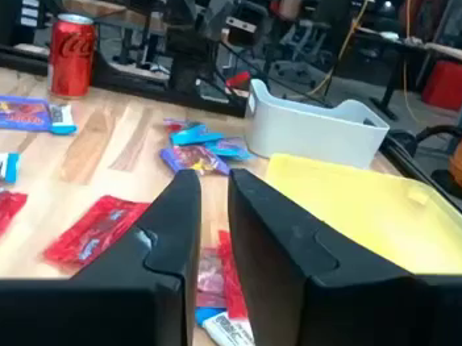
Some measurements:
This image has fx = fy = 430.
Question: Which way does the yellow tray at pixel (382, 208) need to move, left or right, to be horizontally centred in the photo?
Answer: left

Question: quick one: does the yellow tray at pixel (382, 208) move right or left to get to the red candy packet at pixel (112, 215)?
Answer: left

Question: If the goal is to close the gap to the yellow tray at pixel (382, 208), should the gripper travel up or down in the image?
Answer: down

